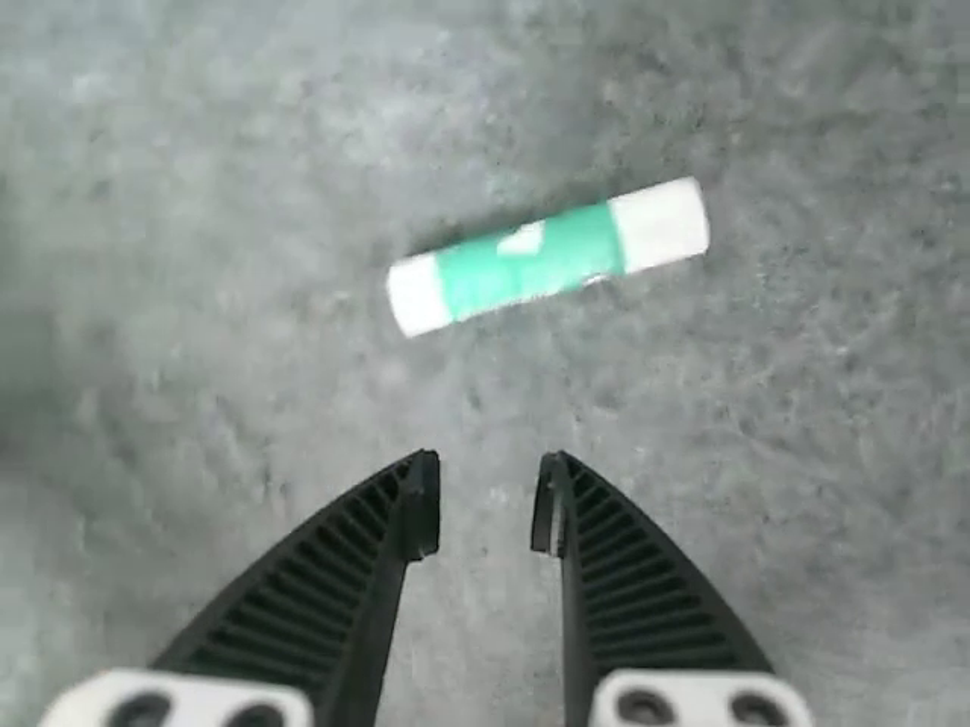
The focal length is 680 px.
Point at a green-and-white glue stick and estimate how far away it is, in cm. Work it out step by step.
Position in the image: (546, 255)
Opposite edges: (391, 302), (705, 211)
Apparent span = √((705 - 391)² + (302 - 211)²) = 327 px
True span ≈ 8.4 cm
Depth = focal length × true span / apparent span = 680 × 8.4 / 327 = 17.5 cm
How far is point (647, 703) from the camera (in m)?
0.074
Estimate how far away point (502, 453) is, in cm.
20.9
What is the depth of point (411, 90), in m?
0.182
